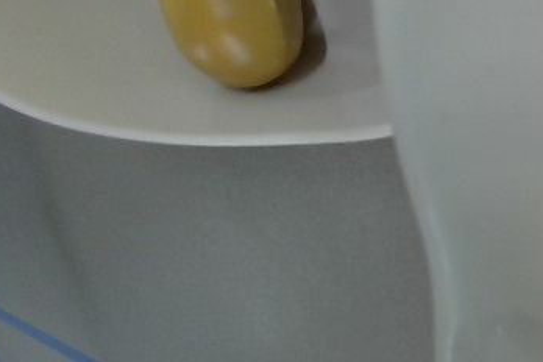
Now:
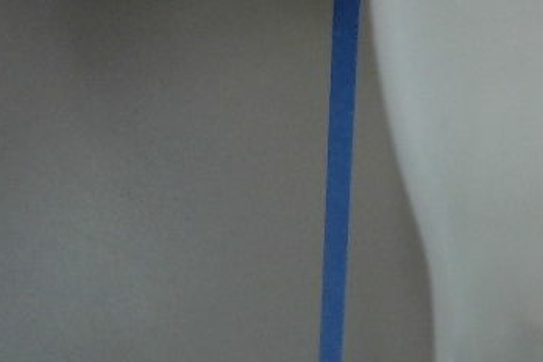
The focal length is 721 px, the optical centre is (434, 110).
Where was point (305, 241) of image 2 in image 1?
[407, 260]
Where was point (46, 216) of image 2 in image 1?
[154, 230]
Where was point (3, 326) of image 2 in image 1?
[143, 339]
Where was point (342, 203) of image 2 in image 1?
hidden
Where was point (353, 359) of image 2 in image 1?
out of view
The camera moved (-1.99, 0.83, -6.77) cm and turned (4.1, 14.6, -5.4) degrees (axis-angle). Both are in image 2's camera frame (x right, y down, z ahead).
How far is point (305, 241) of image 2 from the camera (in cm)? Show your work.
Match in image 1: (407, 260)
Lens distortion: small
Without the rotation = (407, 260) rotated by (-4.1, -14.6, 5.4) degrees = (197, 311)
Parallax in x = 197 - 305 = -108 px
Pixels from centre = 197 - 434 = -237 px
Depth = (focal length · move right - pixels from centre · move ahead) / parallax = (721 · (-1.99) - (-237) · (-6.77)) / (-108) = (-1434.79 - 1604.49) / (-108) = -3039.28 / (-108) = 28.1 cm
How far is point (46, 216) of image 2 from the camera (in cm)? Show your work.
Match in image 1: (154, 230)
Lens distortion: small
Without the rotation = (154, 230) rotated by (-4.1, -14.6, 5.4) degrees = (-108, 265)
Parallax in x = -108 - 46 = -154 px
Pixels from centre = -108 - 434 = -542 px
Depth = (focal length · move right - pixels from centre · move ahead) / parallax = (721 · (-1.99) - (-542) · (-6.77)) / (-154) = (-1434.79 - 3669.34) / (-154) = -5104.13 / (-154) = 33.1 cm
